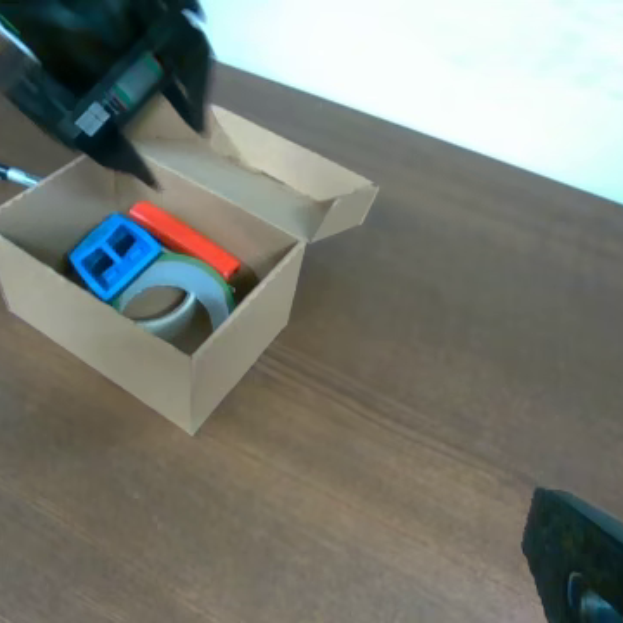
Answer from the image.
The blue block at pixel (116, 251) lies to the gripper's left.
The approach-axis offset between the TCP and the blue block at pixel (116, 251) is 12.3 in.
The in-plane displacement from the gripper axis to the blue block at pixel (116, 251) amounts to 4.2 in to the left and 2.3 in down.
